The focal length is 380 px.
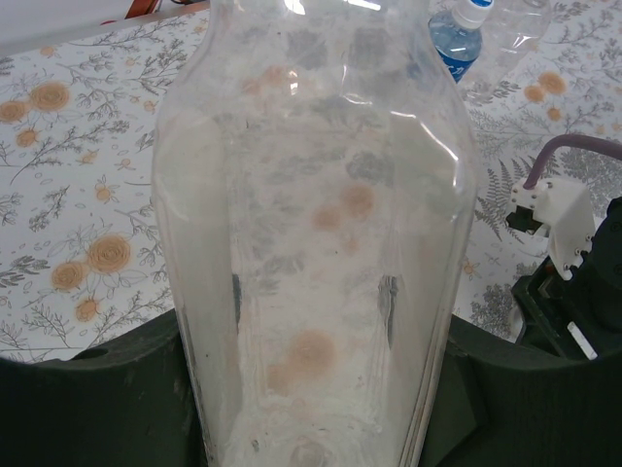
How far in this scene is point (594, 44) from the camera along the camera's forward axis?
57.7 centimetres

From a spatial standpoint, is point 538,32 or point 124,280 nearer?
point 124,280

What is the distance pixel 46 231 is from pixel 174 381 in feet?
1.23

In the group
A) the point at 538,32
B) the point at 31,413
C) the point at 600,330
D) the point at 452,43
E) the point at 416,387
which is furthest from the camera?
the point at 538,32

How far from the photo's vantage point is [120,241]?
379mm

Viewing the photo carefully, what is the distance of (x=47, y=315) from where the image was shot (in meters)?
0.35

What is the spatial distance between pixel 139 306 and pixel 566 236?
0.37m

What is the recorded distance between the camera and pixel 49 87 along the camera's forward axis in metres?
0.43

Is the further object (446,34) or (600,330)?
(446,34)

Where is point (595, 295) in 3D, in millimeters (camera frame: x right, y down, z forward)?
(218, 46, 285)

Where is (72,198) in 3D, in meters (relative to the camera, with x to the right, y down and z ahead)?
(-0.241, -0.036, 0.387)

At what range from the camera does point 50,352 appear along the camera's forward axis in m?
0.34

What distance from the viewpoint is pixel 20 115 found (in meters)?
0.41

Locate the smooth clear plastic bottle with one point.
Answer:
(311,194)

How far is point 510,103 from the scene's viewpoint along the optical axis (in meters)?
0.51

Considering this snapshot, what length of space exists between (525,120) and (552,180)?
263mm

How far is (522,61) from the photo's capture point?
544 mm

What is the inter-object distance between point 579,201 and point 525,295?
0.269ft
